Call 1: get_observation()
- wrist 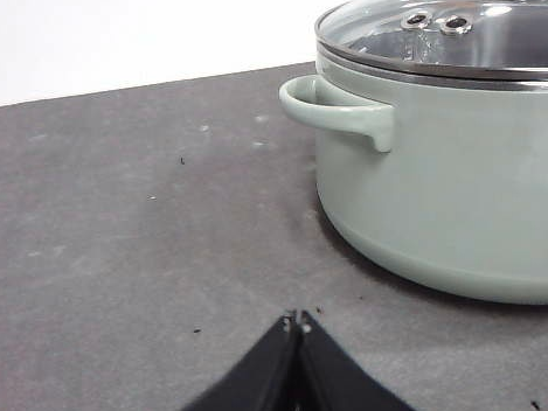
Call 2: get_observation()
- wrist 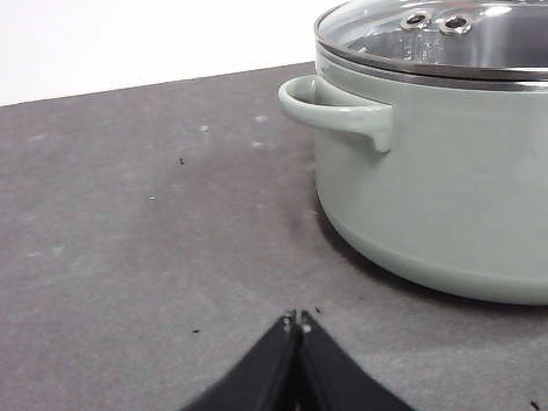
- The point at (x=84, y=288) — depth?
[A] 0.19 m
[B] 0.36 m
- [B]
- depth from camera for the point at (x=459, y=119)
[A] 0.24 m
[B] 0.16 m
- [A]
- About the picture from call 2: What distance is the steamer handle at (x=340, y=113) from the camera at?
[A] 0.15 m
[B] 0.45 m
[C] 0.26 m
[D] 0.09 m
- [C]
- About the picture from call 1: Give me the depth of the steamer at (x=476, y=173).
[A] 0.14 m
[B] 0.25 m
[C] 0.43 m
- [B]
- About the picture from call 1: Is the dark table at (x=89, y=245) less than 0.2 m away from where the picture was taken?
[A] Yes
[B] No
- [B]
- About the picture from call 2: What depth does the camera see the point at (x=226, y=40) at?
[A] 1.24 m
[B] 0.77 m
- [B]
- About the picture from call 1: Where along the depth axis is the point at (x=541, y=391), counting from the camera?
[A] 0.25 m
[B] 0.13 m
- [A]
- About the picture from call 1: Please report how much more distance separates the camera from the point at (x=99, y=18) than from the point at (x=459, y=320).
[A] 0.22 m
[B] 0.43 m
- [B]
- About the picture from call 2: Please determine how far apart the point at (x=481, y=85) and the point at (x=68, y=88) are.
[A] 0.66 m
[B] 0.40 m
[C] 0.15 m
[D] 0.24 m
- [A]
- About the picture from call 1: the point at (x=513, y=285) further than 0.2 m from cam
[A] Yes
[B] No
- [A]
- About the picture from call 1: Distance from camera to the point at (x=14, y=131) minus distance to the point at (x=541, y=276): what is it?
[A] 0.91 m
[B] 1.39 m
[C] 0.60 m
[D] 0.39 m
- [D]
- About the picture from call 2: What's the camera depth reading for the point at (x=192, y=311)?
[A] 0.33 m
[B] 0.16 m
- [A]
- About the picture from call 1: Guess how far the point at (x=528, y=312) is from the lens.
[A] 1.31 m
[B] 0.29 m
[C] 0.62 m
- [B]
